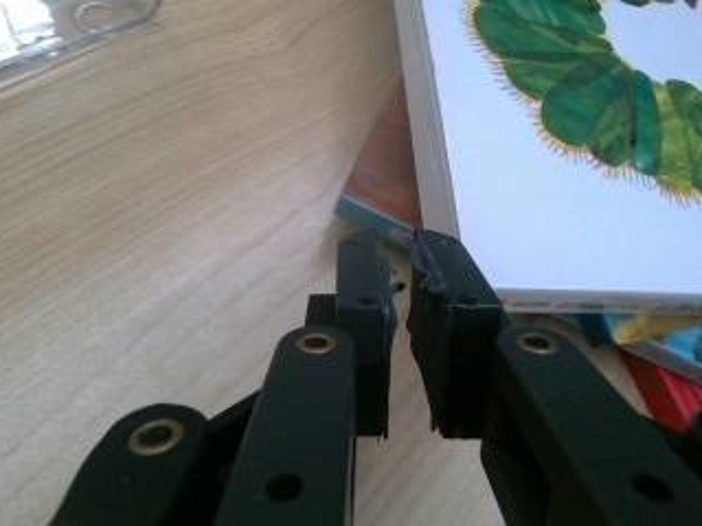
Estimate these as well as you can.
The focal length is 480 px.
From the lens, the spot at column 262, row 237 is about 14 cm away.
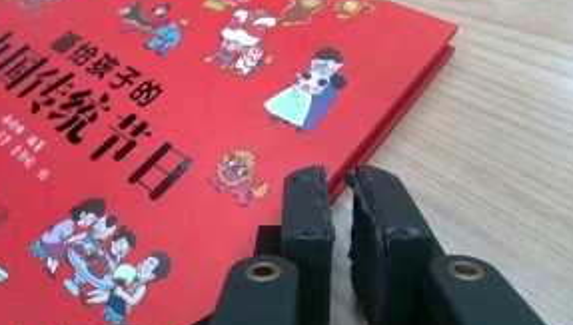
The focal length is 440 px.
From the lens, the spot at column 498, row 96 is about 13 cm away.
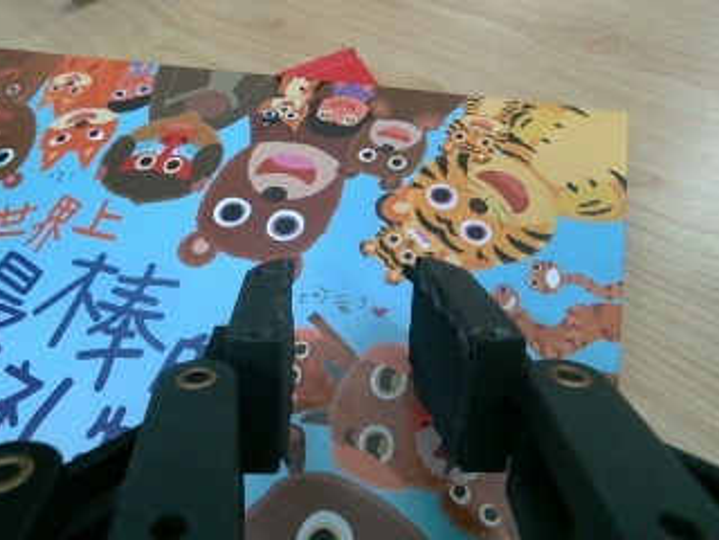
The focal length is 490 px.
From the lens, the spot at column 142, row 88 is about 18 cm away.
